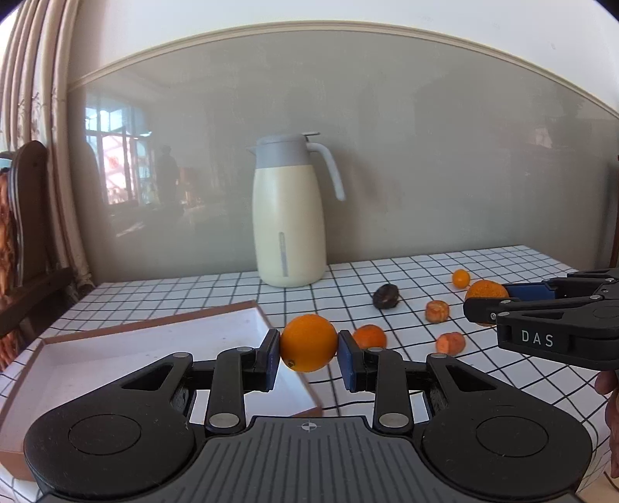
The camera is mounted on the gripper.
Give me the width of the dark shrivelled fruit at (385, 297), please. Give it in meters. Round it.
0.04 m
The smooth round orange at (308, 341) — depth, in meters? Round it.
0.14 m
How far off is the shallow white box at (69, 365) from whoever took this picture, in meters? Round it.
0.28 m
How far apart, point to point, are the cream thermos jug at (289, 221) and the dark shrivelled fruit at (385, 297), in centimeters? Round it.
20 cm
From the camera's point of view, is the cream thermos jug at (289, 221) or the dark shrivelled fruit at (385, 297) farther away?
the cream thermos jug
